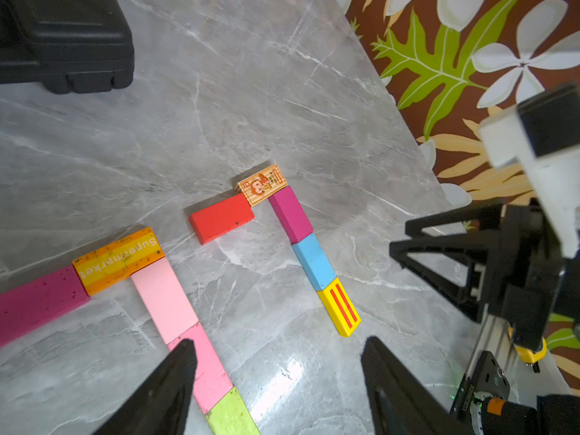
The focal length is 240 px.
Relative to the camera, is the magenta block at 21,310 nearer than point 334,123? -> Yes
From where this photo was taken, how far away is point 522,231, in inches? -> 6.8 in
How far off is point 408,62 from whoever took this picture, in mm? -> 532 mm
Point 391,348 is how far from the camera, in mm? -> 333 mm
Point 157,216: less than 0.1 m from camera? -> No
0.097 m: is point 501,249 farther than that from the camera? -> Yes
